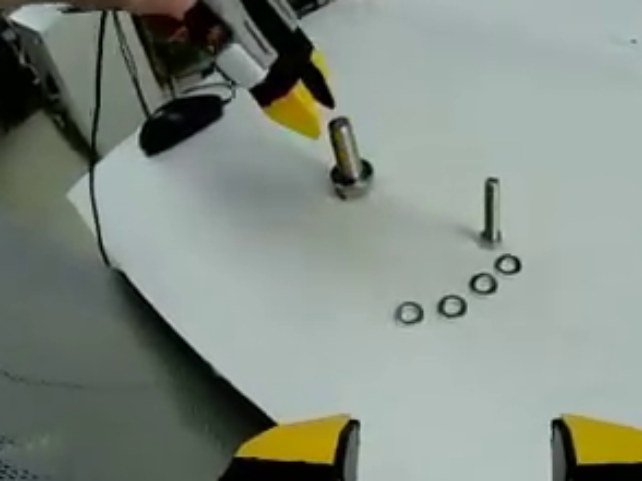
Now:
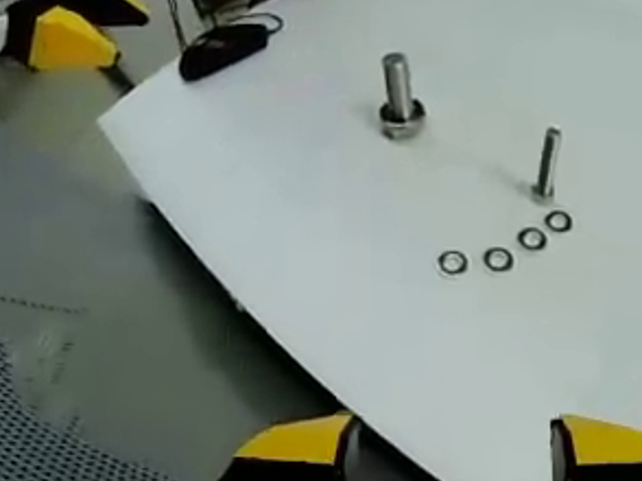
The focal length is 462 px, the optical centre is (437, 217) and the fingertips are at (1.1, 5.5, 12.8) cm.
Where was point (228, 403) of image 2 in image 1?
[207, 457]
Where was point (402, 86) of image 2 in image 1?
[349, 148]
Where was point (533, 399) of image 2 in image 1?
[499, 432]
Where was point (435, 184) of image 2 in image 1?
[386, 240]
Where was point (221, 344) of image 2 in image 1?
[198, 404]
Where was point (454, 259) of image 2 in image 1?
[410, 310]
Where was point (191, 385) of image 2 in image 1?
[171, 443]
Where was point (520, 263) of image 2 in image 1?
[474, 308]
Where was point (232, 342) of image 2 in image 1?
[208, 402]
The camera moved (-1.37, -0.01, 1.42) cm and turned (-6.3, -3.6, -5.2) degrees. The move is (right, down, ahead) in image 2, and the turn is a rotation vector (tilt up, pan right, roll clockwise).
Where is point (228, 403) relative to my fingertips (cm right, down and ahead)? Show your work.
In image 1: (207, 457)
Lens distortion: too large to triangulate
Depth by eye ≈ 24.9 cm
Right of the camera ≈ -13.0 cm
Down from the camera ≈ 11.6 cm
From the fingertips = (right, down, depth) − fingertips = (-13.0, 11.6, 24.9) − (1.1, 5.5, 12.8) = (-14.1, 6.1, 12.1) cm
Is that point where the fingertips would close? no
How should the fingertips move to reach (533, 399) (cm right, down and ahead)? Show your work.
In image 1: (499, 432)
Lens distortion: too large to triangulate
Depth by eye ≈ 23.5 cm
Right of the camera ≈ 5.2 cm
Down from the camera ≈ 9.9 cm
From the fingertips = (right, down, depth) − fingertips = (5.2, 9.9, 23.5) − (1.1, 5.5, 12.8) = (4.1, 4.4, 10.7) cm
Is that point where the fingertips would close? no
